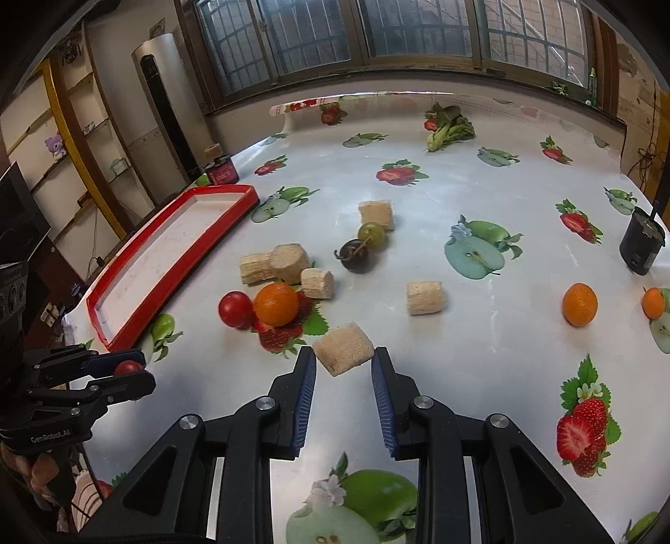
**Question:** I'd like the distance from the camera to the spot at pixel (153, 292). In inches, please. Round it.
**Answer:** 9

**Question:** I'd like the distance from the camera to the spot at pixel (192, 293). In inches, please. Round it.
**Answer:** 10

**Question:** I'd like the distance from the camera to the spot at pixel (532, 239). In inches, please. Round it.
**Answer:** 9

**Question:** I'd like the distance from the camera to the spot at pixel (216, 190). In inches, please. Round it.
**Answer:** 15

**Question:** I'd like the distance from the camera to the spot at pixel (162, 270). In inches, please. Round it.
**Answer:** 12

**Question:** I'd like the distance from the camera to the spot at pixel (292, 394). In inches, please. Round it.
**Answer:** 3

